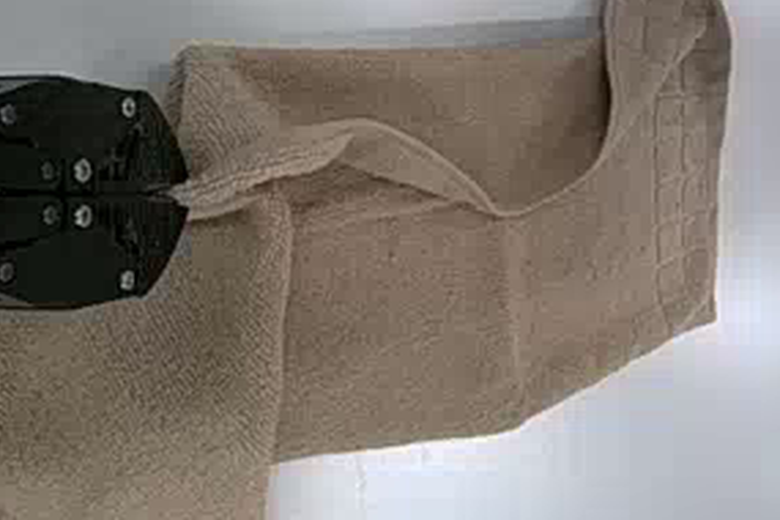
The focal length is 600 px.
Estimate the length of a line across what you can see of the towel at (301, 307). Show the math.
Physical size ≈ 19.0 cm
Edges: (243, 47), (334, 450)
Size in pixels = √((334 - 243)² + (450 - 47)²) = 413 px
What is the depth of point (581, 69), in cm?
34.3
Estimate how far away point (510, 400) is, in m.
0.340
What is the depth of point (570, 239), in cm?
36.0
